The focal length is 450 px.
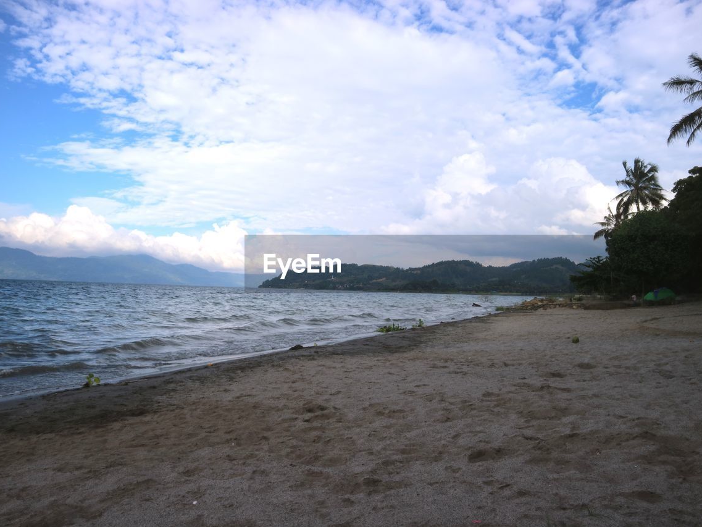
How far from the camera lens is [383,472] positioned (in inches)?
145

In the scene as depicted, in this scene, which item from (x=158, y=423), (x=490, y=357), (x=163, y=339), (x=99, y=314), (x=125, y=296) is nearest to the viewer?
(x=158, y=423)

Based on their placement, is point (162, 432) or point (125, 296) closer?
point (162, 432)

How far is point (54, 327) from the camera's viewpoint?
1769 cm

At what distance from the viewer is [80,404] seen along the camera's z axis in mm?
6668

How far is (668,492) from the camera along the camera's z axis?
2999 mm

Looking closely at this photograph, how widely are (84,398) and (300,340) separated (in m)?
9.80

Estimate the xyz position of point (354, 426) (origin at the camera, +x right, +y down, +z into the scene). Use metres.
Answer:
(0.04, 1.79, 4.97)

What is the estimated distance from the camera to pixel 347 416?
5409 millimetres

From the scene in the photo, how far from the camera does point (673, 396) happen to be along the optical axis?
17.0 feet

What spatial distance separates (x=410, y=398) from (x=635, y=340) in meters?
7.32

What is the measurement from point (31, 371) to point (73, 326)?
31.2 ft

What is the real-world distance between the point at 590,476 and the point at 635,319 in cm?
1662

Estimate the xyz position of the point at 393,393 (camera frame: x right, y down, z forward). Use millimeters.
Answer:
(606, 1844, 6376)

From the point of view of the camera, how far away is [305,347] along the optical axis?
42.8 ft

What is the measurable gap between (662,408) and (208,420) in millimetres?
5180

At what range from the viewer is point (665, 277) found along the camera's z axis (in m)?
26.8

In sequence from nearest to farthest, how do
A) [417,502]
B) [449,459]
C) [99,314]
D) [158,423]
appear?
[417,502], [449,459], [158,423], [99,314]

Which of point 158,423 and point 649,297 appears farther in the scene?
point 649,297

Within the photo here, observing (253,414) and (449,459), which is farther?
(253,414)

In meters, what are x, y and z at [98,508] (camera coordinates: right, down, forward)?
(-1.81, 1.76, 3.30)

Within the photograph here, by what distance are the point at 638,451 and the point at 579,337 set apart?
924 cm

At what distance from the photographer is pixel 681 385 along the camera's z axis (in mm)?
5752
